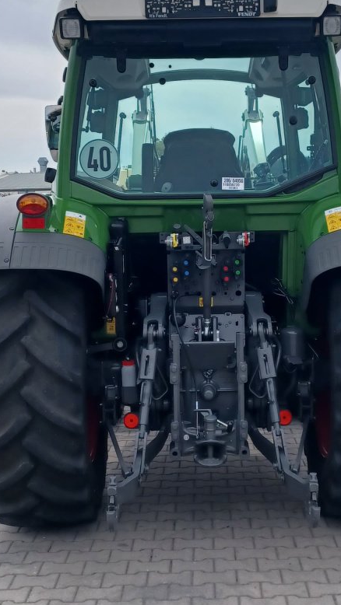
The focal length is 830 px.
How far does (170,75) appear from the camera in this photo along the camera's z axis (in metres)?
4.36

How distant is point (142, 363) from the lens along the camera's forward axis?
401cm

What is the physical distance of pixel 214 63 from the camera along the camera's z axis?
4.29m

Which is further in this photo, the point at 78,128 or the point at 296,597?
the point at 78,128

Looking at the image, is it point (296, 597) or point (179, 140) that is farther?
point (179, 140)

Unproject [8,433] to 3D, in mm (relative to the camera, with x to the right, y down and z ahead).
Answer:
(-724, 590, 3742)

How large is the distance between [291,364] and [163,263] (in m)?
0.98

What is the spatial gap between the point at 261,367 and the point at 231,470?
1.27 m

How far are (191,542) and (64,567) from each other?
626 mm

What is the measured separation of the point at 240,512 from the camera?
4.32 meters

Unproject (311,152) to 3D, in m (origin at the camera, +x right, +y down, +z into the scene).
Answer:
(0.73, -0.78, 4.27)

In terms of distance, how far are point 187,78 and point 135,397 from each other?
5.54 ft

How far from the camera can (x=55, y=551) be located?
3909 millimetres

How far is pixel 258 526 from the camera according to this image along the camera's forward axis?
13.6ft

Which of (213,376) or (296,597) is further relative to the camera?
(213,376)

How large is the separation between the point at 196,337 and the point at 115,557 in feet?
3.62

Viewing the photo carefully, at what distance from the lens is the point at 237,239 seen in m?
4.09

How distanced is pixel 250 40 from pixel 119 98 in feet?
2.46

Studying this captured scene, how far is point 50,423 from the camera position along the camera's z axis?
3.75 m

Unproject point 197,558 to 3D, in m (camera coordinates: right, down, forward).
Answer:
(0.12, 1.18, 3.77)

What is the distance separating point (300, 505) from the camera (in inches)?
173
